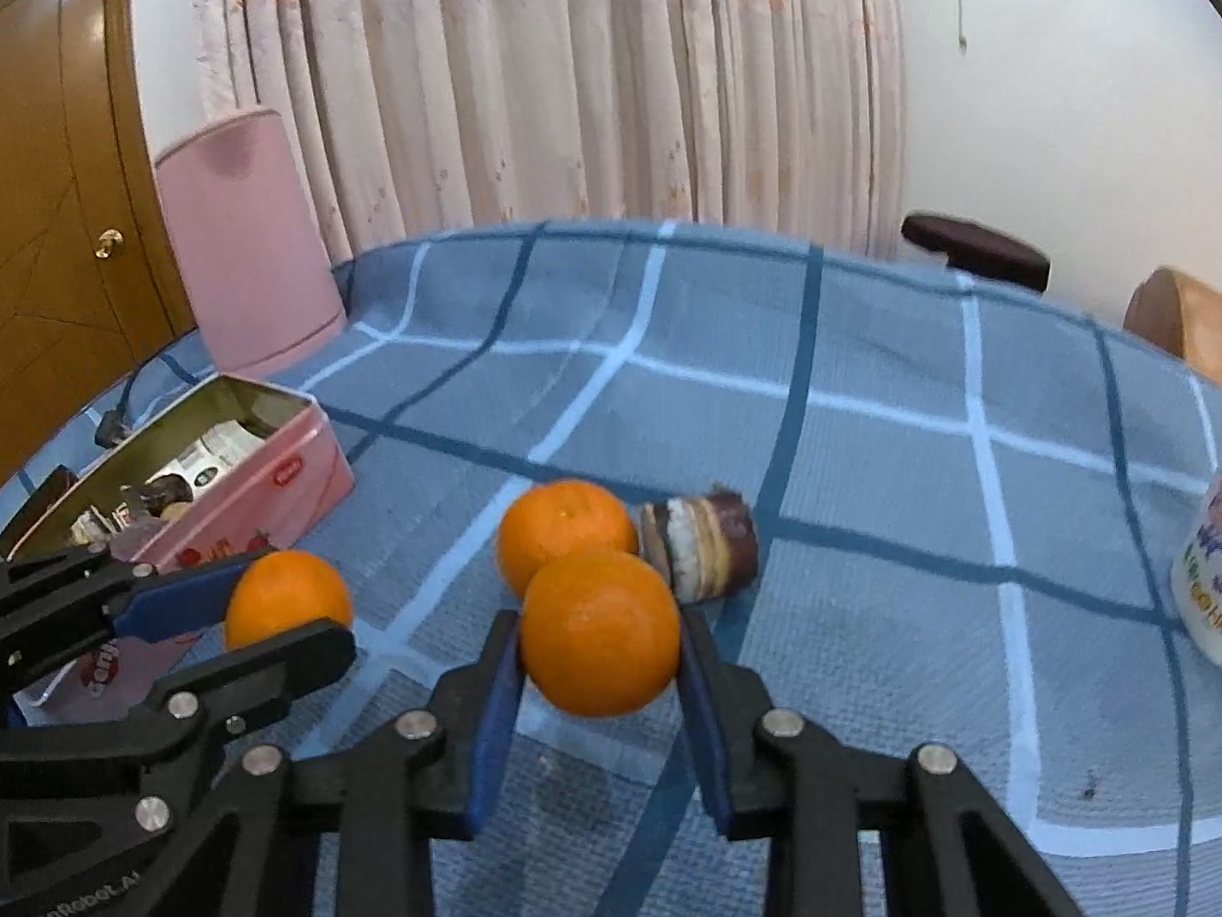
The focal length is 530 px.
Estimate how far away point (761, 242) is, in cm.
30.7
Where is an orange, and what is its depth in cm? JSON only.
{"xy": [599, 624], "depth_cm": 10.2}
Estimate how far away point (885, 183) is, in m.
1.73
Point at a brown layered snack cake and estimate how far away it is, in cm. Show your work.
Pixel: (698, 543)
Opposite edges: (689, 497), (710, 598)
Size in the image = sqrt((710 - 689)^2 + (598 - 497)^2) = 103 px
Actual size ≈ 3.2 cm
Depth = focal length * actual size / size in the image = 530 * 3.2 / 103 = 16.5 cm
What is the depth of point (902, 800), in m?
0.06
